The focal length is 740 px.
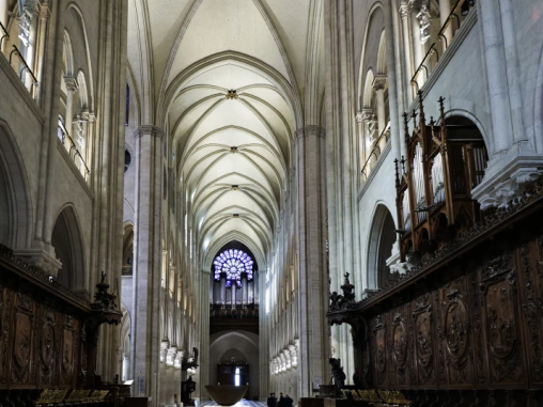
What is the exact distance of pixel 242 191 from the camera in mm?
46696

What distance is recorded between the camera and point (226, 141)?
1518 inches

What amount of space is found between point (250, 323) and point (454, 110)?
46287 mm

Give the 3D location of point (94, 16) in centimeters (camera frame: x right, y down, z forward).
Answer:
(-440, -466, 1802)

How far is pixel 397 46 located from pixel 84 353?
8.20 meters

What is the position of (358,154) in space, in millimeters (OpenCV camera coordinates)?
(2092, -1190, 17977)

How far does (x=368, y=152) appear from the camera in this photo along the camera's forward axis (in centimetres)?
1742

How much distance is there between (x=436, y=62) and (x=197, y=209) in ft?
111

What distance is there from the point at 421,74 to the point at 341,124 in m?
6.33

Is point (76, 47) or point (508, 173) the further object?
point (76, 47)

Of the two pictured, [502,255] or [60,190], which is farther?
[60,190]

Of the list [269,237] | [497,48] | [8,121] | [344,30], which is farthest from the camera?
[269,237]

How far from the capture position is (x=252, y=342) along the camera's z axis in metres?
56.5

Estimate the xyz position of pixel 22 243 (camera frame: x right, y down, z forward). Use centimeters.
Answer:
(-412, 66, 1195)

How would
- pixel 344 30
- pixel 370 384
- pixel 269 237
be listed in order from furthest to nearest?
pixel 269 237, pixel 344 30, pixel 370 384

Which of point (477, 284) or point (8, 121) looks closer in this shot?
point (477, 284)

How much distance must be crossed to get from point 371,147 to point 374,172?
1.37 metres

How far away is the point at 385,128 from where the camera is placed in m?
15.7

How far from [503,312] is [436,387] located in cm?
244

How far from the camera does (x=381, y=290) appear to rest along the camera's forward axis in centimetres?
1220

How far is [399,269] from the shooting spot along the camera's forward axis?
1320cm

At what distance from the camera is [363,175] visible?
57.6 feet

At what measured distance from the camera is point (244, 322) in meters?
55.4
